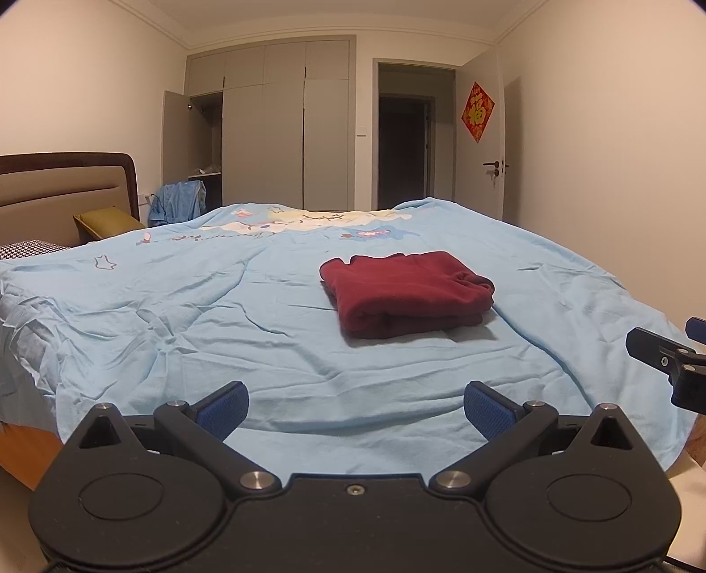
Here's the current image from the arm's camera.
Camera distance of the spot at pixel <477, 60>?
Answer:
roughly 2302 millimeters
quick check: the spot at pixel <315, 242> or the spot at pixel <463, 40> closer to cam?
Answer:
the spot at pixel <315, 242>
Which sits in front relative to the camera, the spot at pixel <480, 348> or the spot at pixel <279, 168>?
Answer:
the spot at pixel <480, 348>
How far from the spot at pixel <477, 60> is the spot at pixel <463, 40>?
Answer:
roughly 656 millimeters
